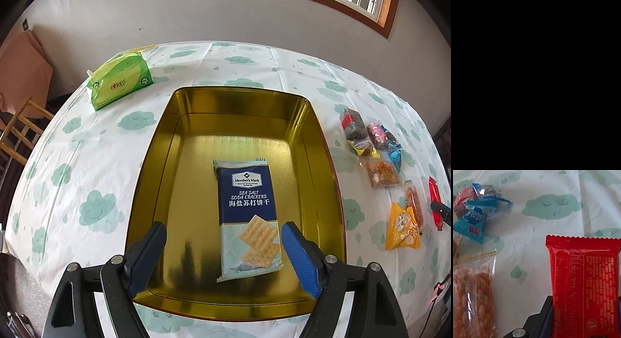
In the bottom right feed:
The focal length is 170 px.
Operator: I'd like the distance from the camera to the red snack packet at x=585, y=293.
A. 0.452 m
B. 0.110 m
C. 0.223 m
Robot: B
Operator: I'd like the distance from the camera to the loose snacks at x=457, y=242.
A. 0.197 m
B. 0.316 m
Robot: A
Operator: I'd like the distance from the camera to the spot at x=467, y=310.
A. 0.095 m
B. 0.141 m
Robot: B
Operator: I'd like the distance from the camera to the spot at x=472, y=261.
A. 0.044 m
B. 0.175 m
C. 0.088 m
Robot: B
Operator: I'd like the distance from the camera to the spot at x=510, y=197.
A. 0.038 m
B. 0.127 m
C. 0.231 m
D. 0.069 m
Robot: C
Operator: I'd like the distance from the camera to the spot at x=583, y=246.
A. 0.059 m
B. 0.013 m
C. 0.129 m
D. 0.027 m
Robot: C
